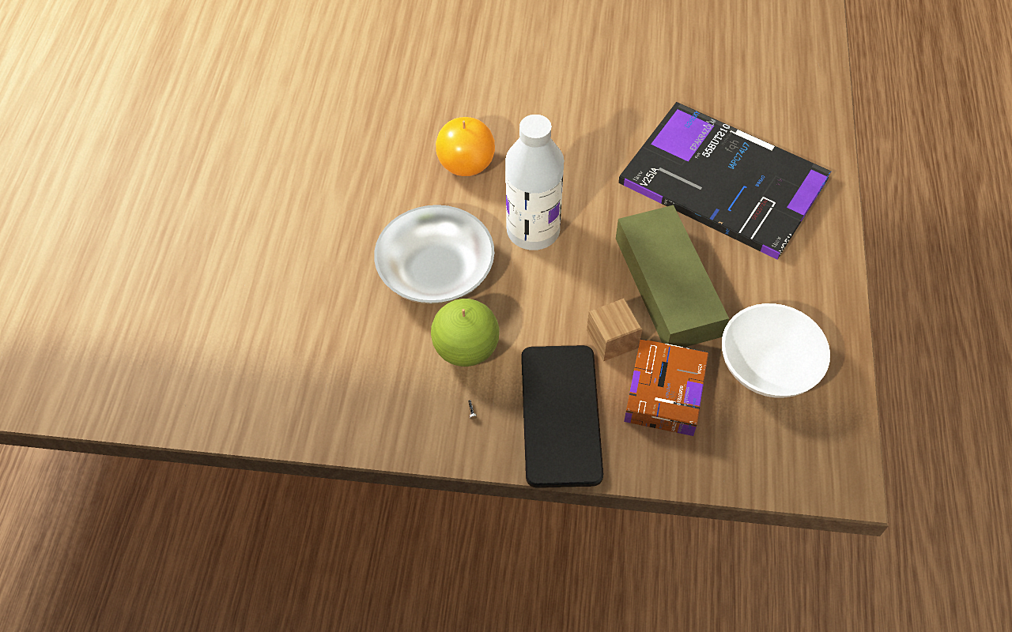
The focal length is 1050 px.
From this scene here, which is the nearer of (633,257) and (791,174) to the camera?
(633,257)

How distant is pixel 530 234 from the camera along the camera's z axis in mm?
1089

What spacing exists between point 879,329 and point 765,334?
0.818 metres

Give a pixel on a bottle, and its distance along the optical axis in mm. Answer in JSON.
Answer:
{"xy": [534, 186], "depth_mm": 1022}

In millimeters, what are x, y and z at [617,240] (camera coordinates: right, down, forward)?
(119, -80, 1112)

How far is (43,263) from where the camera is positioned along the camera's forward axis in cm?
110.9

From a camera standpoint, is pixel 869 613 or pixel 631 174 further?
pixel 869 613

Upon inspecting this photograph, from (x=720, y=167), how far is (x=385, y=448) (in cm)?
48.3

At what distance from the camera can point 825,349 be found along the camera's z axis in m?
1.010

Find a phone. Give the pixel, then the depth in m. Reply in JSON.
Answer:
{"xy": [560, 417], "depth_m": 0.997}

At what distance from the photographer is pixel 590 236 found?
1.121 metres

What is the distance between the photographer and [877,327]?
177.7 cm

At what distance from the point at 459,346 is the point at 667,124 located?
15.33 inches

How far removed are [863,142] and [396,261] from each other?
1.234 m

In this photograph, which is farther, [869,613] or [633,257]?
[869,613]

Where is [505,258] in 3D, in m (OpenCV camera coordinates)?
(0.000, -0.061, 1.106)

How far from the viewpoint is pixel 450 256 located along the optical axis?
1.104m

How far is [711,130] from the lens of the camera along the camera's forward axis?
1.184 m

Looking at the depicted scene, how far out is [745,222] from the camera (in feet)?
3.655
